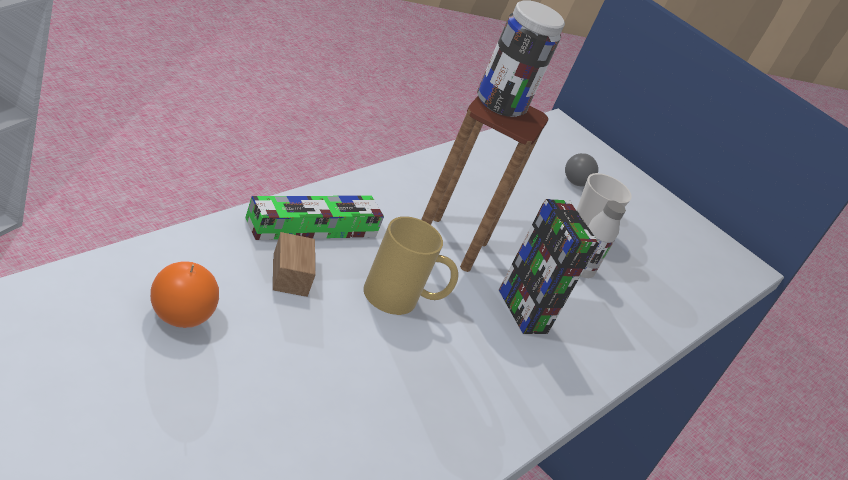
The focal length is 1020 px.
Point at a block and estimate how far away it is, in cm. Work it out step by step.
Pixel: (294, 264)
Edge pixels: (273, 260), (315, 268)
Apparent size = √((315 - 273)² + (268 - 260)²) = 43 px
True size ≈ 5.5 cm
Depth = focal length · true size / apparent size = 1020 · 5.5 / 43 = 130.5 cm
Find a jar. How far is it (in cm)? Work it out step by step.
Pixel: (520, 58)
Edge pixels: (495, 48), (545, 69)
Apparent size = √((545 - 495)² + (69 - 48)²) = 54 px
True size ≈ 7.1 cm
Depth = focal length · true size / apparent size = 1020 · 7.1 / 54 = 134.1 cm
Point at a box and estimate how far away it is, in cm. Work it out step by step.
Pixel: (547, 266)
Edge pixels: (517, 323), (577, 211)
Apparent size = √((577 - 517)² + (323 - 211)²) = 127 px
True size ≈ 17.8 cm
Depth = focal length · true size / apparent size = 1020 · 17.8 / 127 = 143.0 cm
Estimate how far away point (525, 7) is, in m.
1.301
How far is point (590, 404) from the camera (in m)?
1.329
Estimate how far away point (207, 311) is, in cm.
116.4
